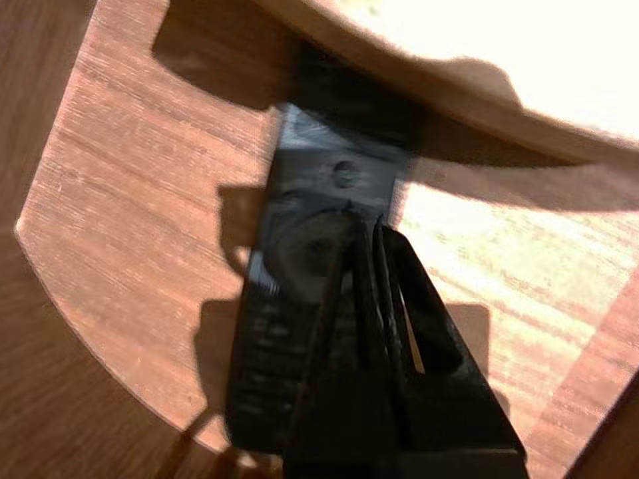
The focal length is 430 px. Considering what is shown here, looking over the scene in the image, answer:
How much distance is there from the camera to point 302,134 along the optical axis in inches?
5.96

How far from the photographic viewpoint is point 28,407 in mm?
149

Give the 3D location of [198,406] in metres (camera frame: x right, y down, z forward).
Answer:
(-0.051, 0.071, 0.182)

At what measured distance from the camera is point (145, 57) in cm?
16.8

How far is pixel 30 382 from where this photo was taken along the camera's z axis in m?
0.155

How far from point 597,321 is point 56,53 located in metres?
0.227

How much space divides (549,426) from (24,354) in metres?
0.204

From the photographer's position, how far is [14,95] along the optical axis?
0.503 feet

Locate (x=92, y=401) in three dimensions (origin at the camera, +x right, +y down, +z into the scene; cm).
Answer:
(-8.9, 6.4, 16.8)

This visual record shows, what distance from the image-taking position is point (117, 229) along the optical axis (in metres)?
0.178

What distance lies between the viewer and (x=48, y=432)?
0.482ft

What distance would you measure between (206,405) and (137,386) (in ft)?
0.103

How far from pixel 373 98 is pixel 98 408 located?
0.157 metres

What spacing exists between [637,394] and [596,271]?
0.048 m

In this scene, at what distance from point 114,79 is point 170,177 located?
44 millimetres

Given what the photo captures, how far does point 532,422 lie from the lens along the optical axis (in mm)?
169

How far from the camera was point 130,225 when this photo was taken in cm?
17.7

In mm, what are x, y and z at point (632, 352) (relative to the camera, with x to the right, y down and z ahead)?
(118, 43, 160)
